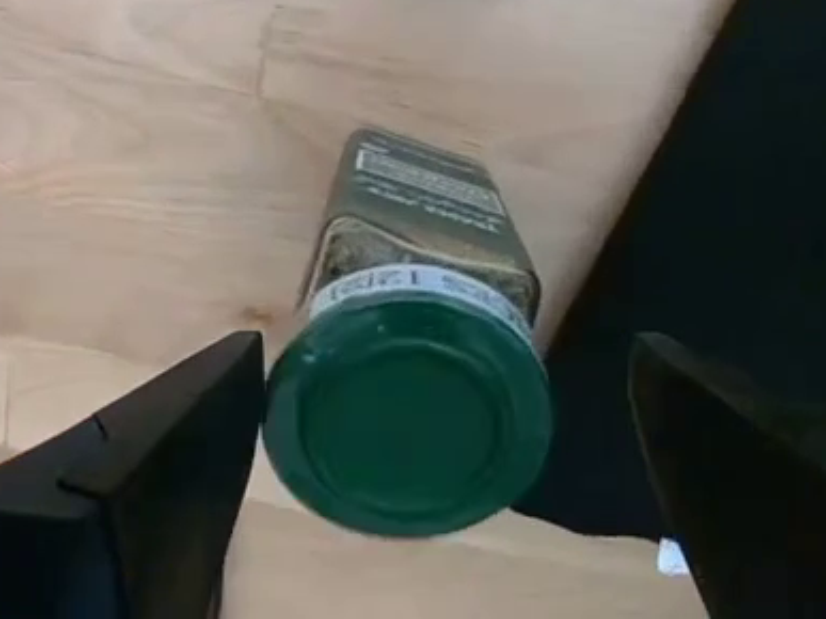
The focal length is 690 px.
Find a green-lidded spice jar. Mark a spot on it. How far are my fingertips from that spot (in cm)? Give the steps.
Where the fingertips would meet: pixel (449, 355), depth ≈ 10.9 cm
Green-lidded spice jar: pixel (408, 423), depth ≈ 10.4 cm
Forward = object depth - fingertip depth = 10.4 - 10.9 = -0.5 cm
Right of the fingertips ≈ -0.7 cm
Down from the fingertips ≈ 1.0 cm
Straight-line distance = √(forward² + right² + down²) = √((-0.5)² + (-0.7)² + 1.0²) = 1.3 cm
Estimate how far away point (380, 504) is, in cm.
10.9
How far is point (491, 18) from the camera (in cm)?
18.5
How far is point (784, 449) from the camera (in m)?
0.071
